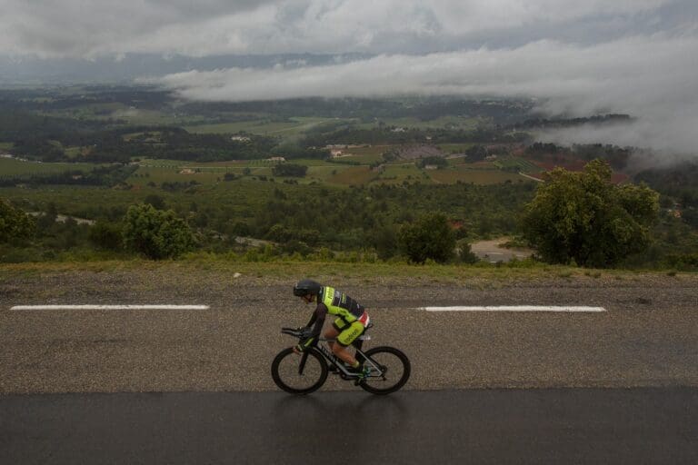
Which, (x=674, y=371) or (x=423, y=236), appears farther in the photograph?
(x=423, y=236)

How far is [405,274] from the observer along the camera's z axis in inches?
446

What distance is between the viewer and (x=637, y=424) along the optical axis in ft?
18.7

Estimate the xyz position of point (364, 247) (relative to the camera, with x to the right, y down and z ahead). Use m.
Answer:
(1.99, 1.88, 57.09)

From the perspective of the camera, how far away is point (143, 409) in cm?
596

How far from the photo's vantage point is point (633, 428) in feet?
18.5

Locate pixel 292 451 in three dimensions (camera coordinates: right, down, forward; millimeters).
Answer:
(-657, 2537, 5270)

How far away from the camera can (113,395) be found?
6238 millimetres

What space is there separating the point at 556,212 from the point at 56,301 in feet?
68.6

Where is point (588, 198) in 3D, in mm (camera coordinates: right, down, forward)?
(11631, -1655, 22141)

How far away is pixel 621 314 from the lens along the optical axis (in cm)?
888

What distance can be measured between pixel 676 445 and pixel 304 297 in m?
4.81

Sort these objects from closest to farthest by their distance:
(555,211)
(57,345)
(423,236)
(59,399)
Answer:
(59,399) → (57,345) → (555,211) → (423,236)

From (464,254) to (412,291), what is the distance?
31.0 m

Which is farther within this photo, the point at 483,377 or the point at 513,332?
the point at 513,332

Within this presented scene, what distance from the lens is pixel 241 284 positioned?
33.7 ft

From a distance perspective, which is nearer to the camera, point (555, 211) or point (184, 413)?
point (184, 413)

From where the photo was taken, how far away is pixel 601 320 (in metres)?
8.62

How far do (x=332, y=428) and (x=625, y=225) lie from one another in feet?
69.3

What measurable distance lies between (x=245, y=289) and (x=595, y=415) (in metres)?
6.90

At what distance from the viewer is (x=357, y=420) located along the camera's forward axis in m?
5.89

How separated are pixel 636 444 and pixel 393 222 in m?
66.7

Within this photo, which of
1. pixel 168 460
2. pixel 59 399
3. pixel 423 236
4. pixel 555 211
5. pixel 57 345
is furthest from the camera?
pixel 423 236
